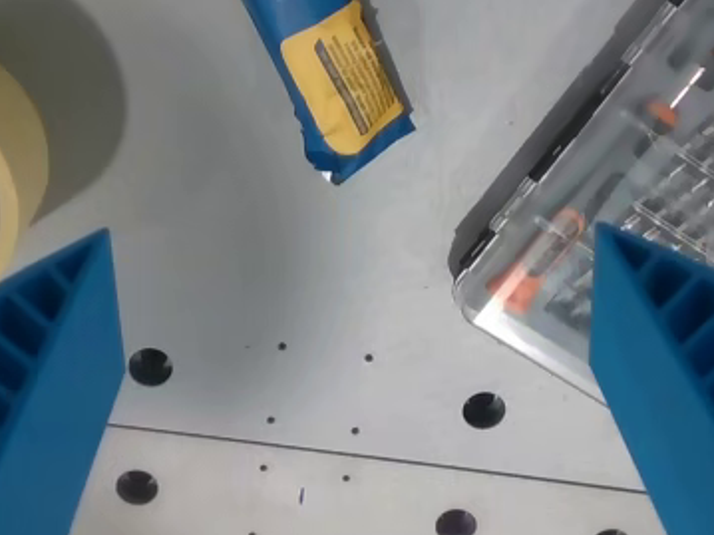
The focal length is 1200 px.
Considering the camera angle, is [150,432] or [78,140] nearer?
[78,140]

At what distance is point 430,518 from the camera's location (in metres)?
0.528

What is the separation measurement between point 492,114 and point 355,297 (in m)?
0.093

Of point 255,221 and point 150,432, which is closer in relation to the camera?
point 255,221

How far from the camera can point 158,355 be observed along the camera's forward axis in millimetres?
494

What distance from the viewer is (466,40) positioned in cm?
43.7

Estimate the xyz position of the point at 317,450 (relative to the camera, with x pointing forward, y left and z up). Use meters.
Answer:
(0.514, 0.017, -0.078)

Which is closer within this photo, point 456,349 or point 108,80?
point 108,80

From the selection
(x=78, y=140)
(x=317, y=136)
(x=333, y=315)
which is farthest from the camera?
(x=333, y=315)

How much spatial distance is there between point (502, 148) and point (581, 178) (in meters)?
0.032

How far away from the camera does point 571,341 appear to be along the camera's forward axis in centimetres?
46.9

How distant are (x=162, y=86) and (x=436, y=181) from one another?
4.31 inches

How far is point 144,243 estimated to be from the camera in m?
0.472

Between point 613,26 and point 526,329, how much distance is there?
11.9cm

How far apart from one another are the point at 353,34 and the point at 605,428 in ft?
0.682

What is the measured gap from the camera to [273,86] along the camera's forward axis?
444 millimetres

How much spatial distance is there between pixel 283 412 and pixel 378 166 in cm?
11.7

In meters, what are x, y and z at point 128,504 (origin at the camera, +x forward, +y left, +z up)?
(0.525, 0.099, -0.103)

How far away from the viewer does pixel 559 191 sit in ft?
1.466

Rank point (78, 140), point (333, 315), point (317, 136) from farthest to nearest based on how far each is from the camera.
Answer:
point (333, 315) → point (78, 140) → point (317, 136)

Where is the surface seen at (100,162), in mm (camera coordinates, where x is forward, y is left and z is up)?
(457, 98, 40)

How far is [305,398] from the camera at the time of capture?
50.3 centimetres

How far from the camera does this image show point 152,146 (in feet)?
1.491
